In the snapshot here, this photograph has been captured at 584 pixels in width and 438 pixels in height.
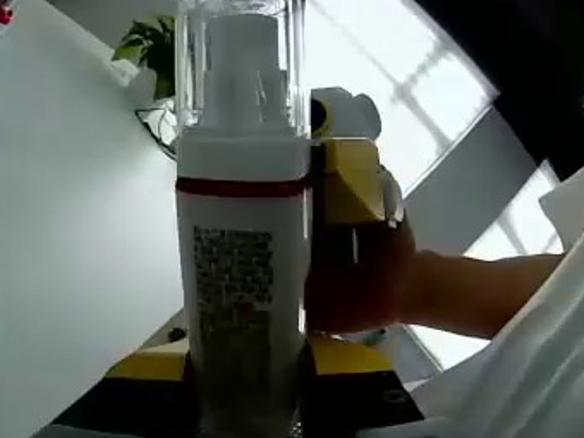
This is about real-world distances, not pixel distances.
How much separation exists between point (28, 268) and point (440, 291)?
34.4 cm

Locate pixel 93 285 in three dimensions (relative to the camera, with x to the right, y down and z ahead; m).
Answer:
(-0.195, 0.073, 0.322)

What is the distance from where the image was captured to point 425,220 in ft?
8.771

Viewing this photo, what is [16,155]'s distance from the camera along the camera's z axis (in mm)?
325

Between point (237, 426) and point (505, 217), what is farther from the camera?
point (505, 217)

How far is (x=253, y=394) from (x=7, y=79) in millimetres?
574

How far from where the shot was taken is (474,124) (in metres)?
2.636

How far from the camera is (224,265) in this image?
0.081 m

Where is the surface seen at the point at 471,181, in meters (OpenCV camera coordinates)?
(1.462, -0.262, 2.681)

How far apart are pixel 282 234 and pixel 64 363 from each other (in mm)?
246

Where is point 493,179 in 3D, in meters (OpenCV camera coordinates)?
(1.701, -0.274, 2.698)

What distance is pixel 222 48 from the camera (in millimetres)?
70

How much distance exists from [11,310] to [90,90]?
0.708 metres

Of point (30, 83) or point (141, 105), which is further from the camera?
point (141, 105)

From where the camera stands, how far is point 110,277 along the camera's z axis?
0.358m

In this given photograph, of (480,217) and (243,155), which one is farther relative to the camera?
(480,217)

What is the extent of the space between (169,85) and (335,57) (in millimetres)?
1877

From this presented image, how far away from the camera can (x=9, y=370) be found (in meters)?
0.171

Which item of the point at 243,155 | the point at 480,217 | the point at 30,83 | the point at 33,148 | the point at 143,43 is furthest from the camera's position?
the point at 480,217

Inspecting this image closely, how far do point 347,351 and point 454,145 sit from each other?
2906 millimetres

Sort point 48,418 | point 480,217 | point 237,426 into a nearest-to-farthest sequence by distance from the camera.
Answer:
point 237,426 → point 48,418 → point 480,217

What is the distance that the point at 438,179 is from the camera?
8.707 feet

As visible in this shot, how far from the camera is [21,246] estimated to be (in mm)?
257
